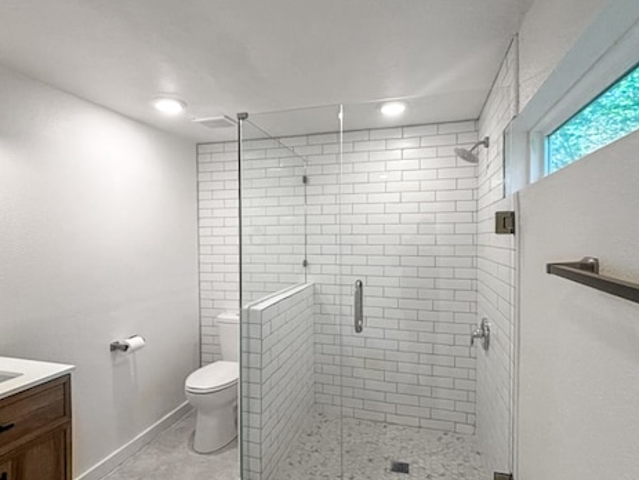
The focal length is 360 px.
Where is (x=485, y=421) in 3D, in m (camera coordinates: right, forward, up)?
(1.01, 2.26, -1.12)

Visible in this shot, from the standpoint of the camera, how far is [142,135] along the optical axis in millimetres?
2611

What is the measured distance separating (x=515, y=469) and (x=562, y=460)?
654mm

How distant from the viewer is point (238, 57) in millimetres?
1725

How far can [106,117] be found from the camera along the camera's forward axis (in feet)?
7.57

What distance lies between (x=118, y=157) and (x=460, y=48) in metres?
2.15

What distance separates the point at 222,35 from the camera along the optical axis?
5.03 feet

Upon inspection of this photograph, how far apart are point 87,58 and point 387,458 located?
284 cm

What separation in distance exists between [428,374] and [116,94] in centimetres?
281

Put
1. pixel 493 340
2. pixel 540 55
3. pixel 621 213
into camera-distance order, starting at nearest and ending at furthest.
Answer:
pixel 621 213, pixel 540 55, pixel 493 340

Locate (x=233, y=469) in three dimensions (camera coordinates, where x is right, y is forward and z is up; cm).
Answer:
(-56, 231, -150)

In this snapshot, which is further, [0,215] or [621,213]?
[0,215]

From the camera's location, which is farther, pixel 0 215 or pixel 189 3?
pixel 0 215

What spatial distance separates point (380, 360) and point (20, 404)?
7.27ft

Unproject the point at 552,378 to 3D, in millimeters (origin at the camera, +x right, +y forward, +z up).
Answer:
(733, 1171, -439)

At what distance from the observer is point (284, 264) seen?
8.82 ft

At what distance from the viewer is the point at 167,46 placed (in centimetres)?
160

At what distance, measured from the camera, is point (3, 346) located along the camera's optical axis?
5.53 feet

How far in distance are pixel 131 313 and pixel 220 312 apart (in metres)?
0.86

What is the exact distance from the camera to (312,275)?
2.90 m

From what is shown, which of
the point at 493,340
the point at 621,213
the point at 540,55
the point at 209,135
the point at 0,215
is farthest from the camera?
the point at 209,135

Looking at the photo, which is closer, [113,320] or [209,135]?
[113,320]

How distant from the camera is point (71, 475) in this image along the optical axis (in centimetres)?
154
